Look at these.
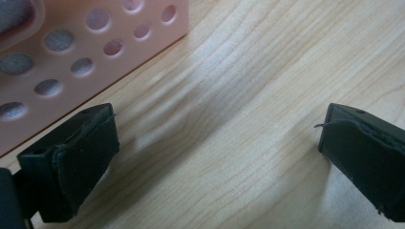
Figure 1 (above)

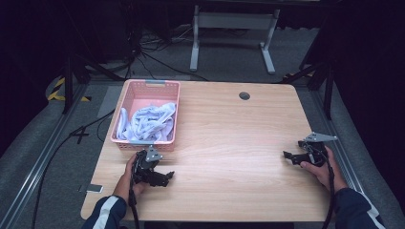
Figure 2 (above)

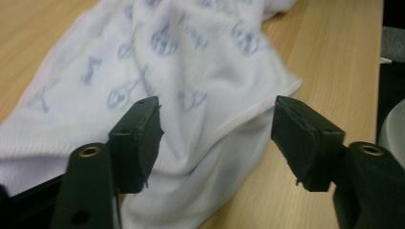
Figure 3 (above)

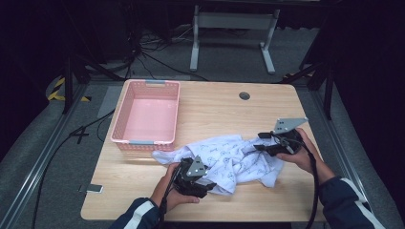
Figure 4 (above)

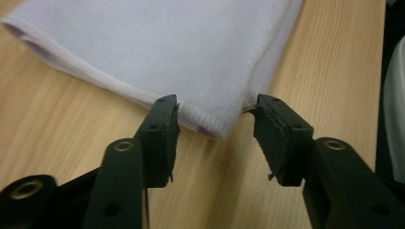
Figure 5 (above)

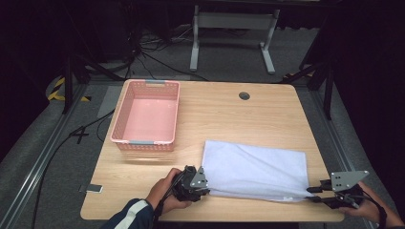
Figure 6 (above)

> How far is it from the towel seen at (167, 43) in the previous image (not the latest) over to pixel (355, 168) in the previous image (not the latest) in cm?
I get 14.6 cm.
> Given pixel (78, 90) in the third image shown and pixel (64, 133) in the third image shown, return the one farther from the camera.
It's pixel (78, 90) in the third image shown.
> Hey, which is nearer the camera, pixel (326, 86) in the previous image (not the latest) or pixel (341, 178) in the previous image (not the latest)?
pixel (341, 178) in the previous image (not the latest)
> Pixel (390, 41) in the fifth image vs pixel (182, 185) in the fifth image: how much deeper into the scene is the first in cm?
9.6 cm farther.
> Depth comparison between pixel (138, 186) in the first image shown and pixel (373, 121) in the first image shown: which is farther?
Pixel (138, 186) in the first image shown is the farther one.
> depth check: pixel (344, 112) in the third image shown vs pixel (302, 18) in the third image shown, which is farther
Farther: pixel (302, 18) in the third image shown
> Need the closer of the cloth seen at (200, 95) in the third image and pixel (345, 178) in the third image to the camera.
Looks like pixel (345, 178) in the third image.
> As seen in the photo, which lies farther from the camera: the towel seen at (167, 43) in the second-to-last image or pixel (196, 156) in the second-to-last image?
The towel seen at (167, 43) in the second-to-last image is more distant.
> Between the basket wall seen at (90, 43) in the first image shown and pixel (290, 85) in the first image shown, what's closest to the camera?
It's the basket wall seen at (90, 43) in the first image shown.
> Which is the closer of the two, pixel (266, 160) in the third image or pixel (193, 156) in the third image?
Pixel (193, 156) in the third image sits closer.
